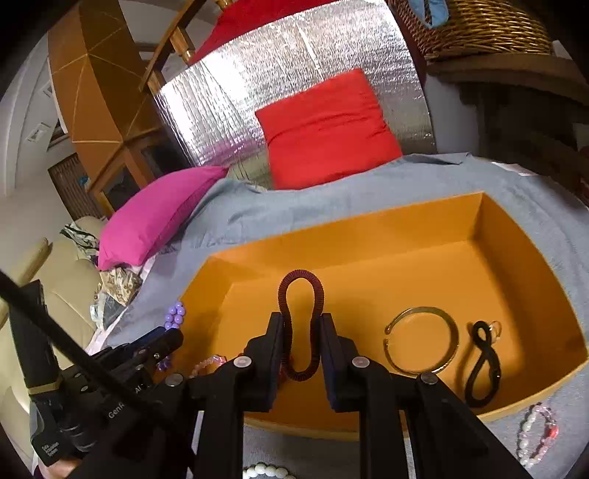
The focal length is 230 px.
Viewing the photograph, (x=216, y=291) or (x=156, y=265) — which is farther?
(x=156, y=265)

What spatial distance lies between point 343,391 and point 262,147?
0.903 meters

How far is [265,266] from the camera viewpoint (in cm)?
30.0

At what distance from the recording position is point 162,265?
0.496 m

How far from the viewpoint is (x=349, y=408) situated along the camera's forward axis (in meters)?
0.064

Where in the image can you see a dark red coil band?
(301, 320)

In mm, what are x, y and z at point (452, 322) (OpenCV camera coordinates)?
(126, 50, 148)

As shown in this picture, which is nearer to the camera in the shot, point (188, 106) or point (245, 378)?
point (245, 378)

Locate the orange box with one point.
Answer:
(522, 235)

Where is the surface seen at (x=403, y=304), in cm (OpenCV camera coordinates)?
(9.8, 4.1, 19.4)

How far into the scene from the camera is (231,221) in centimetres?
48.3

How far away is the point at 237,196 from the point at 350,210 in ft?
1.027

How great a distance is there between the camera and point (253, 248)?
0.932ft

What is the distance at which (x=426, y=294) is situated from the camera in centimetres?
19.0

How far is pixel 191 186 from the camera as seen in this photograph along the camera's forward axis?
20.27 inches

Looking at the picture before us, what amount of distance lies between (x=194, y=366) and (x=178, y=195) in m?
0.417

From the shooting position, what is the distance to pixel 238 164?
2.839 feet

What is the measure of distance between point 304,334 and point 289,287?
79mm

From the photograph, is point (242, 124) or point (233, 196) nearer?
point (233, 196)
